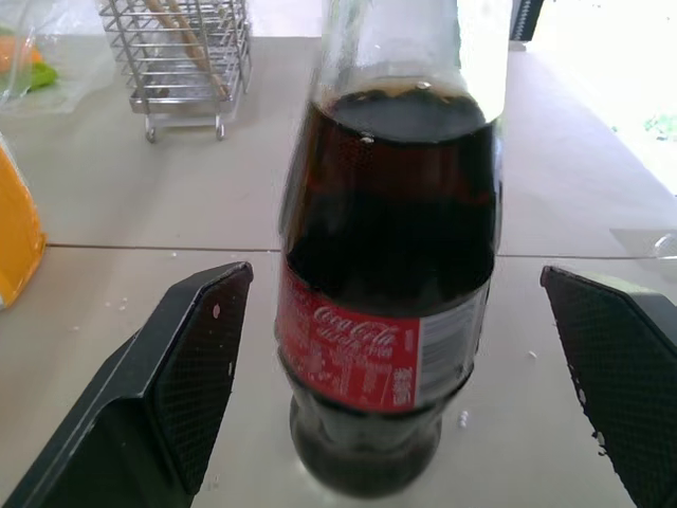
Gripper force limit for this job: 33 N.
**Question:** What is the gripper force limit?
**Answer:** The gripper force limit is 33 N.

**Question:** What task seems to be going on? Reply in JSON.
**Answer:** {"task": "grasp the bottle"}

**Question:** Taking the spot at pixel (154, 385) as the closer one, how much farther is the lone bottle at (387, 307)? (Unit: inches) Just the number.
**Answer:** 1.2

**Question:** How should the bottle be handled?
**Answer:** Grip it gently but firmly around the body and keep it upright, since it is glass and holds liquid.

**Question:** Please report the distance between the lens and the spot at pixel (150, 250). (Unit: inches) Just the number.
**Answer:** 10.4

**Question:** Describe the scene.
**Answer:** A glass Coca-Cola bottle with dark liquid and a red label stands on a pale tiled surface between two black gripper fingers. Behind it is a metal wire rack, with a clear plastic bag at the upper left. Part of a yellow-orange object shows at the left edge.

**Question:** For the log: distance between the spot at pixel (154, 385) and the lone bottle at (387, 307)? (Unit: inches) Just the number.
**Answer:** 1.9

